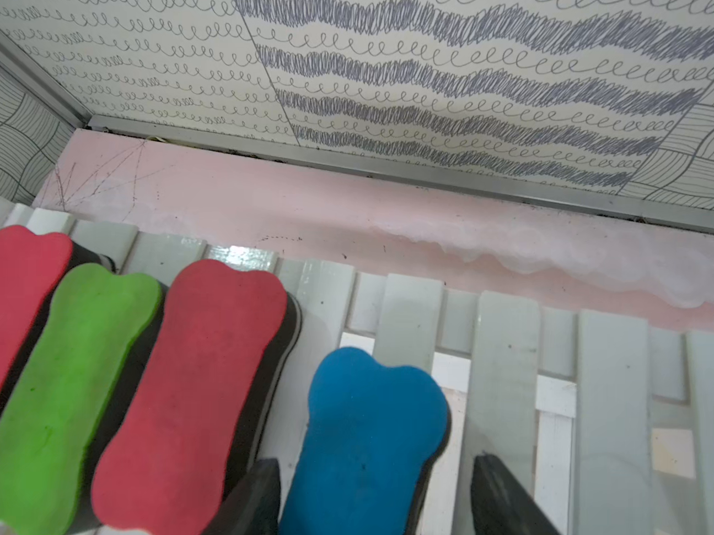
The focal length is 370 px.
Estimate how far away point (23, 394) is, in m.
0.108
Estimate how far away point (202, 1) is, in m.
0.358
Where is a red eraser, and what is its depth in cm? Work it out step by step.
Location: (162, 464)
Edges: (140, 379), (258, 428)
Size in the image = sqrt((258 - 140)^2 + (428 - 379)^2) = 128 px
Real size: about 3.6 cm
Distance = focal length * real size / size in the image = 370 * 3.6 / 128 = 10.4 cm
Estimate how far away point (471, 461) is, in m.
0.105
